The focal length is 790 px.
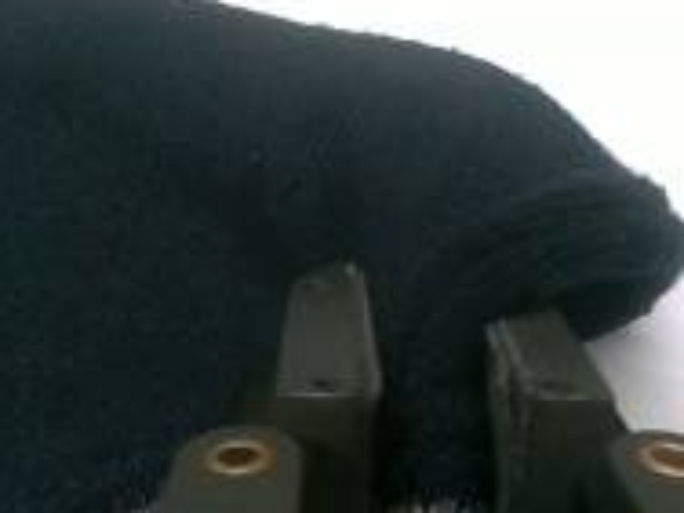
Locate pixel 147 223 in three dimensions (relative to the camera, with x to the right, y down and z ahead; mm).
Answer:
(-29, -5, 117)

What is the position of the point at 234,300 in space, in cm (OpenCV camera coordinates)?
(-1.5, 0.6, 10.8)

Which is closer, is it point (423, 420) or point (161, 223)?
point (423, 420)

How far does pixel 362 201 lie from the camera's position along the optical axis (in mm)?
109

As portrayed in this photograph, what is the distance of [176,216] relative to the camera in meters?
0.118

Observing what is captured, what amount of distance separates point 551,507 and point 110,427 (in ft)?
0.179

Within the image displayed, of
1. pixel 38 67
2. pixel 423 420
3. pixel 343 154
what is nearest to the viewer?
pixel 423 420

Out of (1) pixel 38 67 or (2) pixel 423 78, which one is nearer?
(2) pixel 423 78

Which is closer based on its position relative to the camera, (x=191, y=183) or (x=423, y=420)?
(x=423, y=420)

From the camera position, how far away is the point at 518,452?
3.01 inches

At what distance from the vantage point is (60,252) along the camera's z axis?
0.115 meters

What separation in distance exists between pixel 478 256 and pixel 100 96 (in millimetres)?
72

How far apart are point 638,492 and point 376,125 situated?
6.5cm

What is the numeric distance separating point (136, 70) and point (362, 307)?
0.063 metres

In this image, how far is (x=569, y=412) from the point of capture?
74 millimetres

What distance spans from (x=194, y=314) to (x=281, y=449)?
0.136 feet

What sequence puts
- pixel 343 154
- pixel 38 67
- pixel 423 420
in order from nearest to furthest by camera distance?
pixel 423 420, pixel 343 154, pixel 38 67

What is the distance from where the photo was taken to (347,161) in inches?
4.42

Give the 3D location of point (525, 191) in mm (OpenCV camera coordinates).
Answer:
(22, -8, 95)

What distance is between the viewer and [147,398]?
0.100 m

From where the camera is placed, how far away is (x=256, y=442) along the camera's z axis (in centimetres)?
7.1

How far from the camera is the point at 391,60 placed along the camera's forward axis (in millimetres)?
119
